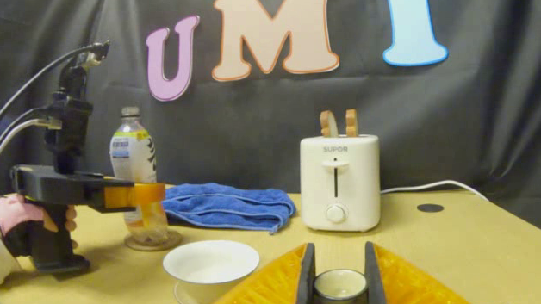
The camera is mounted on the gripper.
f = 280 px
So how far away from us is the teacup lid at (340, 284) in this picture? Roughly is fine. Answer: About 5 inches.
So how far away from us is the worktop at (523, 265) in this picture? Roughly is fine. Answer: About 8 inches.
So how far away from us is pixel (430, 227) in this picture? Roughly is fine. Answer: About 16 inches.
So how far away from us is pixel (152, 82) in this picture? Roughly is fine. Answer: About 40 inches.
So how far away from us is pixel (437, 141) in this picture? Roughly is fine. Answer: About 25 inches.
